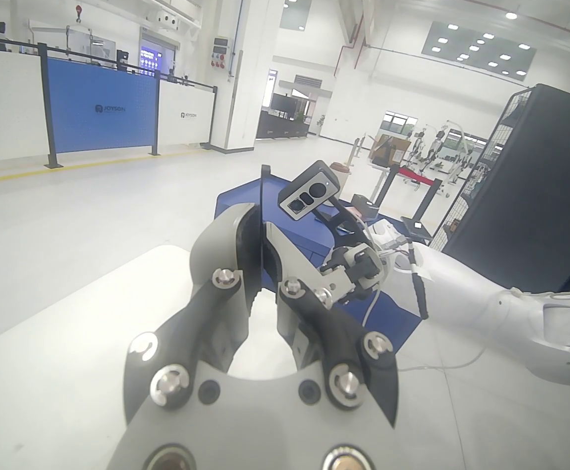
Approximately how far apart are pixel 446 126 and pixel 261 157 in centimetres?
438.3

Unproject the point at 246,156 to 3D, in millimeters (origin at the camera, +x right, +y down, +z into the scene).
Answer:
(-763, -1557, 4617)

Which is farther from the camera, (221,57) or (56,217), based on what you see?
(221,57)

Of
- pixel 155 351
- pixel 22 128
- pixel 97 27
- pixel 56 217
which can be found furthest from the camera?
pixel 97 27

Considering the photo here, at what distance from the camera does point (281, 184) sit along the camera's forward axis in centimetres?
95.9

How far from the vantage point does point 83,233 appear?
1.542 m

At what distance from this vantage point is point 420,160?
5.741 meters

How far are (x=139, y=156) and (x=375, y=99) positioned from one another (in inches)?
225.74

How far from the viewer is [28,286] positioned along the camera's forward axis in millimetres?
1080

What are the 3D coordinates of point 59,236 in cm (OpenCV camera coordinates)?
(-153.6, 1.6, 145.0)

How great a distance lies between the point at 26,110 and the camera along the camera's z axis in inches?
73.73

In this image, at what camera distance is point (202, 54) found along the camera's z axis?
3.828 metres

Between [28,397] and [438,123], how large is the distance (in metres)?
7.365

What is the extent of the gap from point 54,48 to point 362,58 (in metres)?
6.342

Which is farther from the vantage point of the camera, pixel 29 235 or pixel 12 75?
pixel 12 75

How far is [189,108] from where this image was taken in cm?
366.8

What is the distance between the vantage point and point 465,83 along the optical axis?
528.6cm
